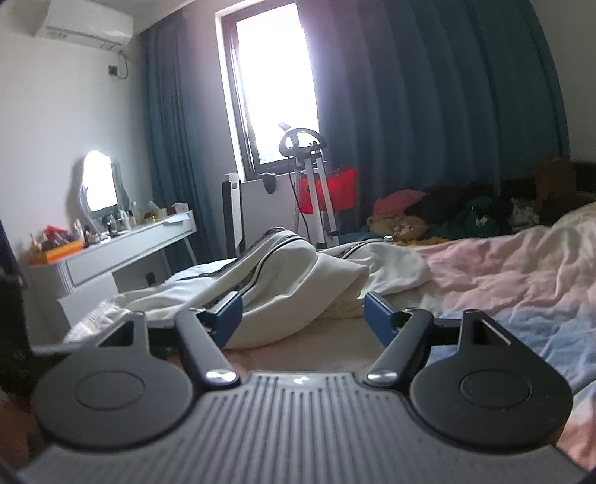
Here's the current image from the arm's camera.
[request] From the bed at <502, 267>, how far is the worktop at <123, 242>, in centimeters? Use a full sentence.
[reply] In the real scene, the bed at <502, 267> and the worktop at <123, 242> are separated by 161.6 cm, point to point.
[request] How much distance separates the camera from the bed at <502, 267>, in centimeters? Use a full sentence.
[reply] In camera coordinates, the bed at <502, 267> has a depth of 47.0 cm.
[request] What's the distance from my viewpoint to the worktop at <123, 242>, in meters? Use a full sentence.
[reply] The distance between the lens and the worktop at <123, 242> is 1.281 m.
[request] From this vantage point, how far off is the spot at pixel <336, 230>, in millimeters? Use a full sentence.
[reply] Relative to the camera, the spot at pixel <336, 230> sits at a depth of 1347 mm.
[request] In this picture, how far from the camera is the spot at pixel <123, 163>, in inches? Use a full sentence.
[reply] Along the camera's viewing axis, the spot at pixel <123, 163> is 69.7 in out.
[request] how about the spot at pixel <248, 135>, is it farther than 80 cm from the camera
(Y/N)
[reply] Y
